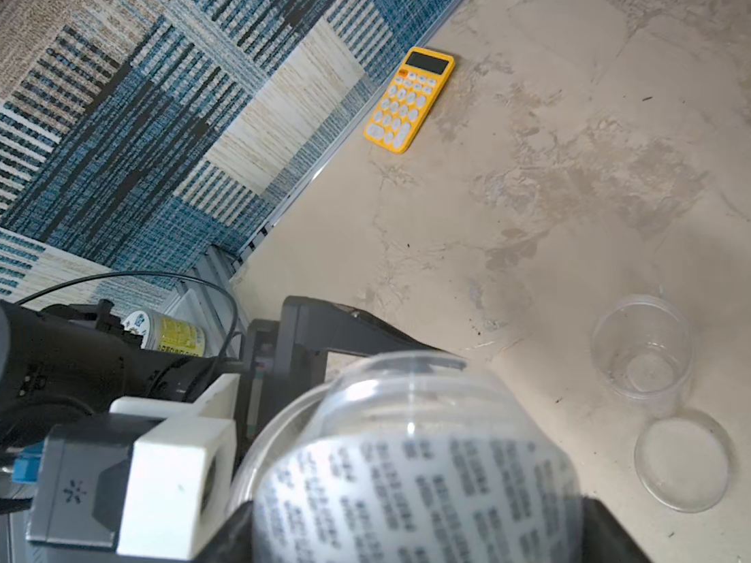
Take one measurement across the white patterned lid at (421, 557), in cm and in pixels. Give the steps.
Physical size ≈ 6.0 cm
Endpoints: (255, 559), (579, 557)
Size in pixels = √((579 − 255)² + (559 − 557)²) = 324 px
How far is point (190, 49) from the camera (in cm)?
57.9
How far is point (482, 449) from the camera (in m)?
0.080
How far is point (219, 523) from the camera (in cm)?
14.7
